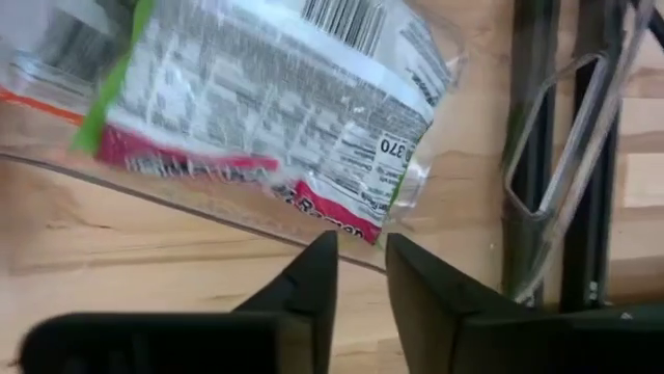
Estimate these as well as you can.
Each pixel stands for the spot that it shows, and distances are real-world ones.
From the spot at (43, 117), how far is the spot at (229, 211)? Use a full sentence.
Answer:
Measured point to point, the spot at (43, 117) and the spot at (229, 211) are 114 millimetres apart.
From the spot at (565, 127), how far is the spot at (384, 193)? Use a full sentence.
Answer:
Measured point to point, the spot at (565, 127) and the spot at (384, 193) are 187 millimetres apart.
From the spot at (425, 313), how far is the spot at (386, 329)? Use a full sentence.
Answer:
Measured point to point, the spot at (425, 313) and the spot at (386, 329) are 190 millimetres apart.
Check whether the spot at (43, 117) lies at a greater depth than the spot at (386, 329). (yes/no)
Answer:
no
